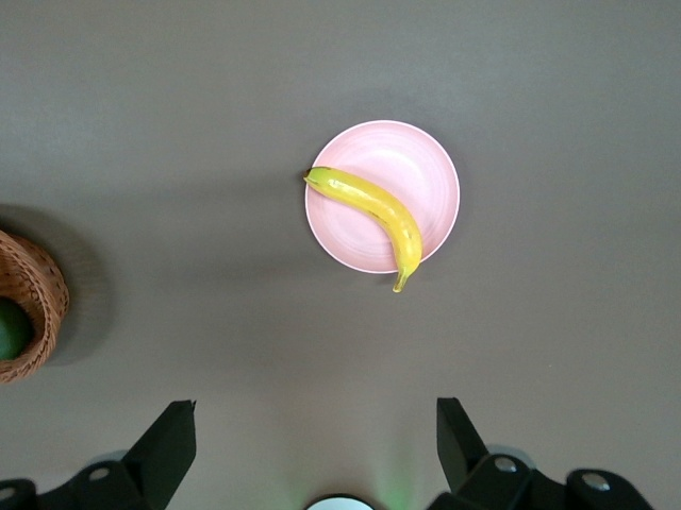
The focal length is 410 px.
(1) The pink plate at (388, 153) sideways from the fingers: how far?
A: left: 7.3 centimeters
B: right: 7.3 centimeters
Solution: B
(2) The yellow banana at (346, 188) sideways from the fingers: how far?
Solution: right: 1.8 centimeters
(3) What forward distance along the approach axis separates the fingertips from the pink plate?
A: 37.9 centimeters
B: 101.5 centimeters
C: 62.0 centimeters
Solution: A
